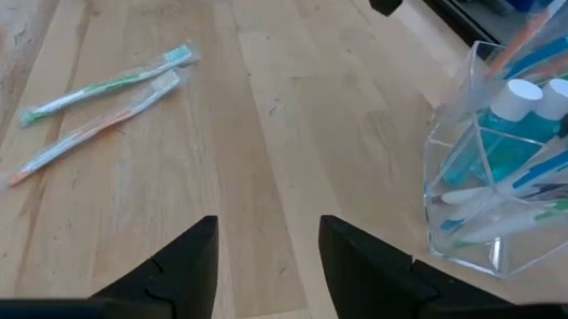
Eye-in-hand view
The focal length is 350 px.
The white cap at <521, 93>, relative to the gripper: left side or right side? right
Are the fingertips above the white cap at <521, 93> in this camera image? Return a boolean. false
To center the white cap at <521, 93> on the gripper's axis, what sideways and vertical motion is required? 17.7 cm right; 2.3 cm up
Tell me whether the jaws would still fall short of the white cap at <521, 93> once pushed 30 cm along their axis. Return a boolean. false
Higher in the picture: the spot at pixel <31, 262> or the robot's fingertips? the robot's fingertips
